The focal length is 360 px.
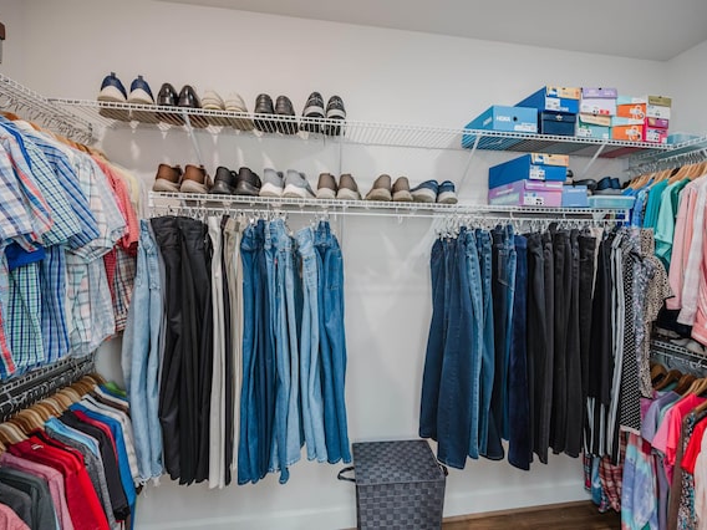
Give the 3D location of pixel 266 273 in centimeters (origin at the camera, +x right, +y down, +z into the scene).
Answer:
(-34, 3, 146)

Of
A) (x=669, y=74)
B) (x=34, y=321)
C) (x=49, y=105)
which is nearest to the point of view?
(x=34, y=321)

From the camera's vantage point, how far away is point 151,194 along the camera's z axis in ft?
5.43

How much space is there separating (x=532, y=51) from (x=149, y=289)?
91.1 inches

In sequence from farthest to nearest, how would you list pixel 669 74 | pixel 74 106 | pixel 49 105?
pixel 669 74
pixel 74 106
pixel 49 105

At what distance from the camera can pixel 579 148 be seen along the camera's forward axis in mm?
1914

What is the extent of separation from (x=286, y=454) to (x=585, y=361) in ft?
4.42

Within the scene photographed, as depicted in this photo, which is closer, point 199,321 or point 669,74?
point 199,321

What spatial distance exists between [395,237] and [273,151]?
775 mm

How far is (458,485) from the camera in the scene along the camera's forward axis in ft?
6.60

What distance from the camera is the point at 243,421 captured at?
56.5 inches

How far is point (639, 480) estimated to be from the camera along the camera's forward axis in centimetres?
162

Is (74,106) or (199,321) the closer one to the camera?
(199,321)

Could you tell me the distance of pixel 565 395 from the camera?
5.00 ft

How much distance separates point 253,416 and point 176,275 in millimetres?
628

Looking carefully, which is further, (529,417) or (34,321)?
(529,417)

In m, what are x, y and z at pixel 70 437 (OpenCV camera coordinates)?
(-0.96, 0.59, 1.27)

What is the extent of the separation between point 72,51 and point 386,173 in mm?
1591

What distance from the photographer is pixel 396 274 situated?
6.46ft

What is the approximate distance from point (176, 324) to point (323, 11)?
1.62 m

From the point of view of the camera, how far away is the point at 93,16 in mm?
1763

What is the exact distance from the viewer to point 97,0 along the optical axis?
175 cm

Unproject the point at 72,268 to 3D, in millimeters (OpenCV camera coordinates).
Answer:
(-898, 10, 1202)
